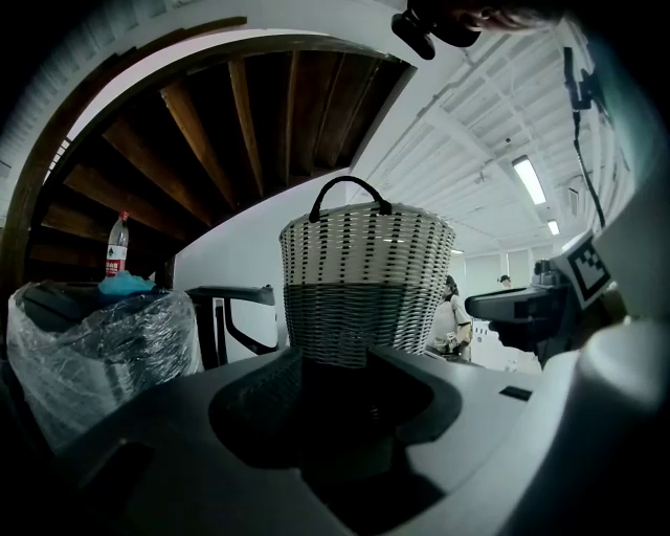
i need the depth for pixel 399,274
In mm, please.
Roughly 252 millimetres.
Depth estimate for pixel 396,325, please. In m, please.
Estimated at 0.261 metres.
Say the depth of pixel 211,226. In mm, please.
The camera is 1297 millimetres from pixel 211,226.
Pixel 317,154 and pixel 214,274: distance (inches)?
Around 63.2 inches.
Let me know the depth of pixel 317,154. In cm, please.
Close to 144.0 centimetres.
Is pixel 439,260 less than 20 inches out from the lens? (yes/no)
Yes.
